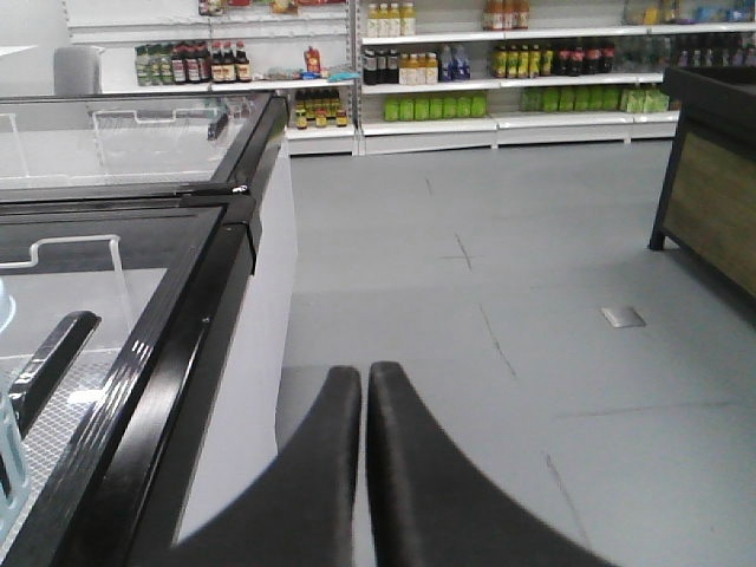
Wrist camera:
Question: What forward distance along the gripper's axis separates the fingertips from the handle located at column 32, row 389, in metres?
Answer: Approx. 0.299 metres.

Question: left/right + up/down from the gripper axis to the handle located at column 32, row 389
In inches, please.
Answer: 10.2 inches left and 7.8 inches down.

